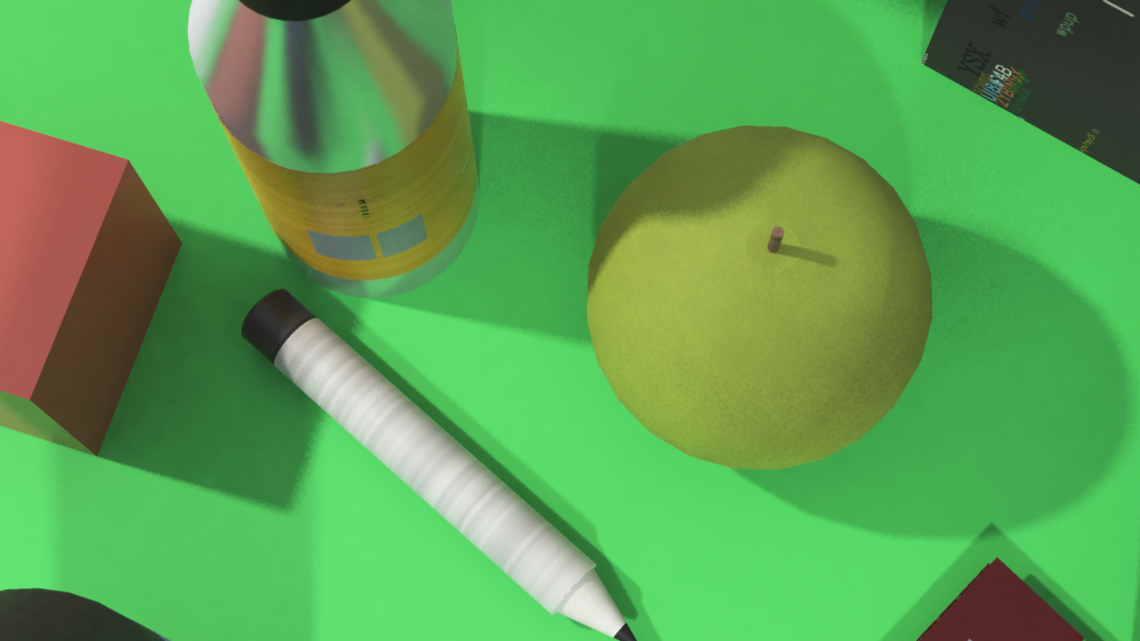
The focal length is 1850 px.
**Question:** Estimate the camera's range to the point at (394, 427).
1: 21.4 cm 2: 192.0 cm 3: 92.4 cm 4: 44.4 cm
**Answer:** 4: 44.4 cm

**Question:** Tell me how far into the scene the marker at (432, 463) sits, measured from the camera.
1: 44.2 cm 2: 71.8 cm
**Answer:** 1: 44.2 cm

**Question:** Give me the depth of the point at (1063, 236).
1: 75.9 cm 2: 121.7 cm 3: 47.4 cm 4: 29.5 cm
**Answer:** 3: 47.4 cm

